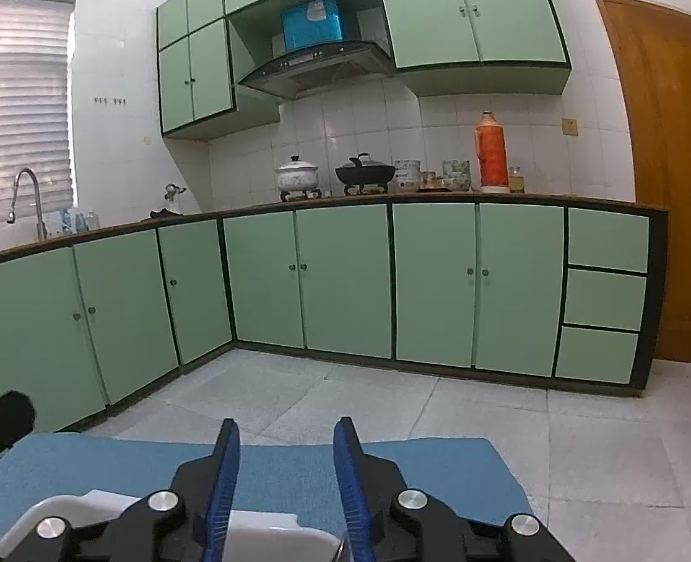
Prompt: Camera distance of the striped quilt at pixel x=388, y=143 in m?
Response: I can't answer that: there isn't a striped quilt in the photo.

Prompt: At which pixel can you see the tiled floor, and how far away, in m?
Response: x=503, y=404, 1.38 meters

Prompt: At which pixel can you see a blue mat, and how far away, in m?
Response: x=440, y=466, 0.33 meters

Prompt: Depth estimate for pixel x=38, y=234, please. I need it in m.
Response: Looks like 1.41 meters.

Prompt: what depth is the green cabinets at pixel x=348, y=281 at
I need it in m.
Response: That's 1.76 meters.

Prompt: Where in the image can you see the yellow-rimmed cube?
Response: I can't see the yellow-rimmed cube here.

